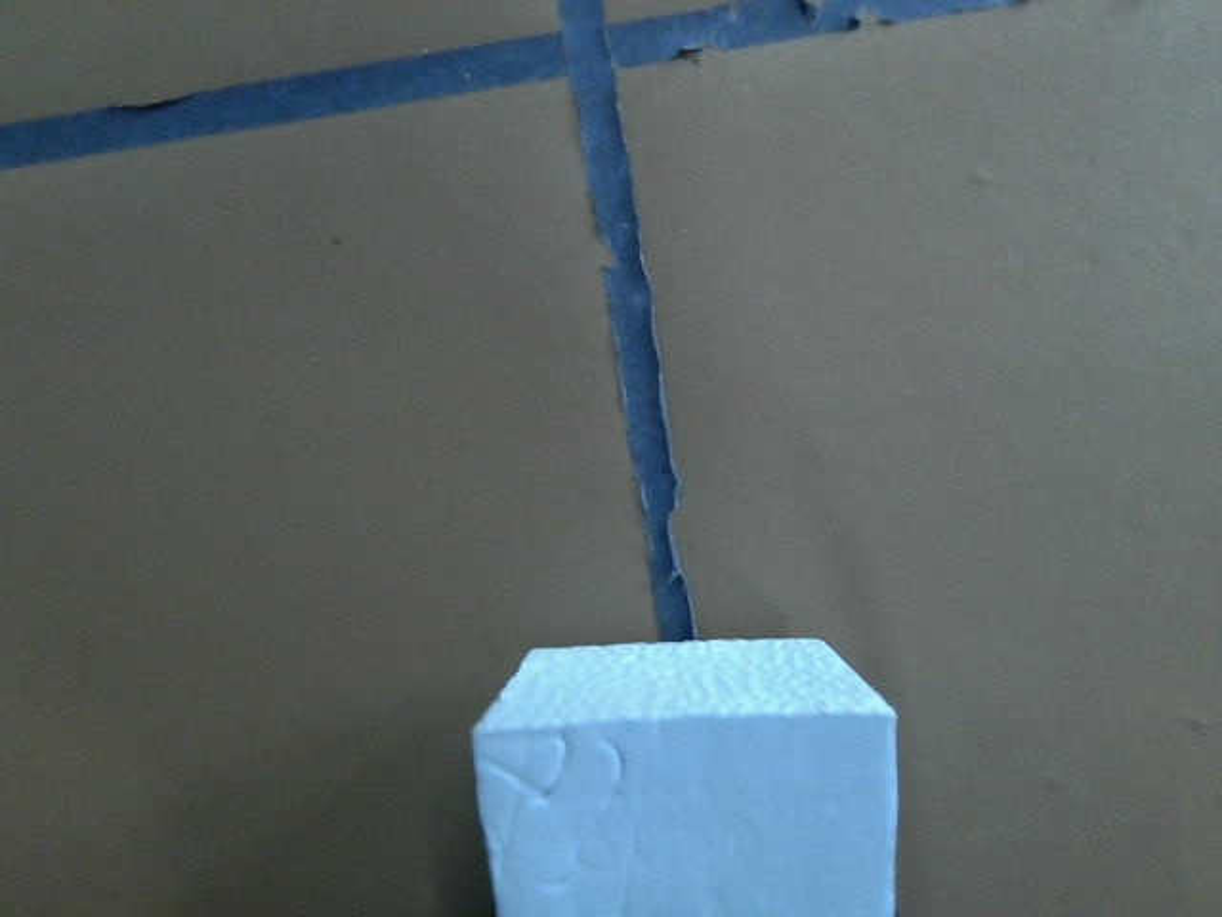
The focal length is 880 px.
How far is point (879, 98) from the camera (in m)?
0.19
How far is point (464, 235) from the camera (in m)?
0.19
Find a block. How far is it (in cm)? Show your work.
Position in the image: (707, 778)
Edge pixels: (478, 778), (896, 778)
Size in the image = 896 − 478 = 418 px
Physical size ≈ 6.1 cm
Depth = focal length × physical size / size in the image = 880 × 6.1 / 418 = 12.8 cm
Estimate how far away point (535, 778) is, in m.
0.13
